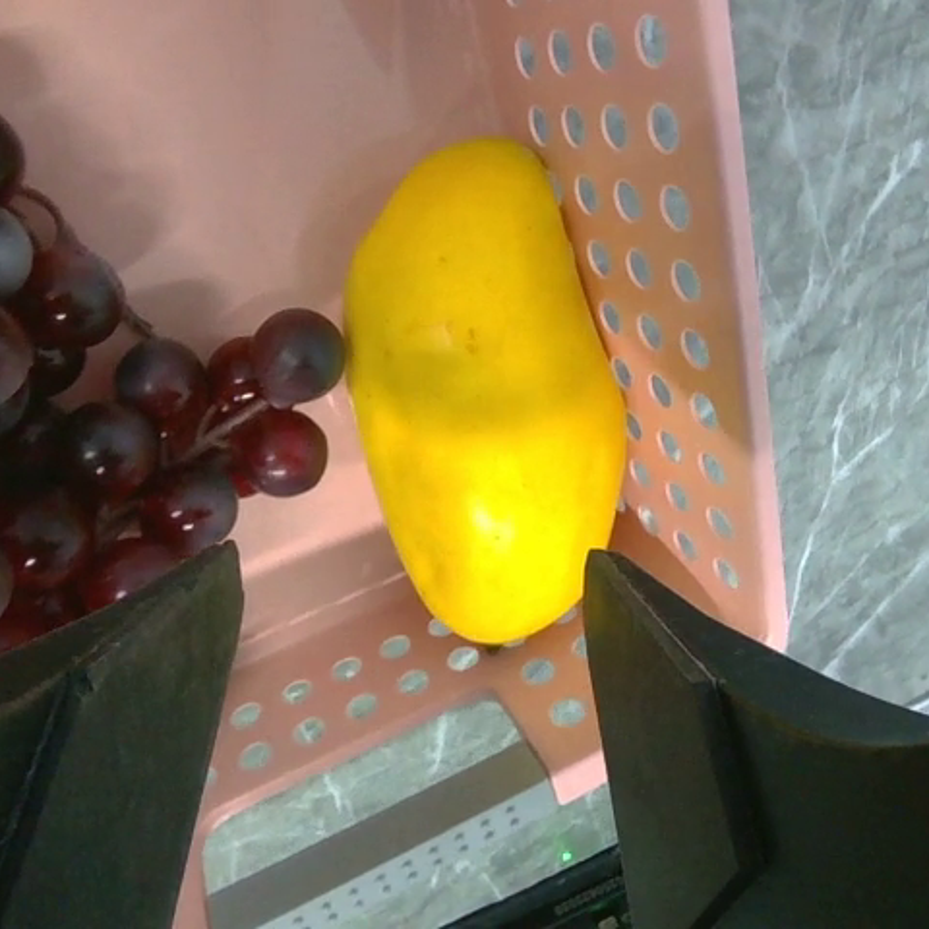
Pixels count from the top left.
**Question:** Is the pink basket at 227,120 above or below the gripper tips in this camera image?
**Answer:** Above

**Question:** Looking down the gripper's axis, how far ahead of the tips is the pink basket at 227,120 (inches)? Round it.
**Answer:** About 4 inches

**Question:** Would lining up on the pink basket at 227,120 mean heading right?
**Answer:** No

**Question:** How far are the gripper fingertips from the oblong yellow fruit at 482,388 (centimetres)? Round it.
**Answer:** About 5 centimetres

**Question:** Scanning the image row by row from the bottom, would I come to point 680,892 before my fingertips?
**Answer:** Yes

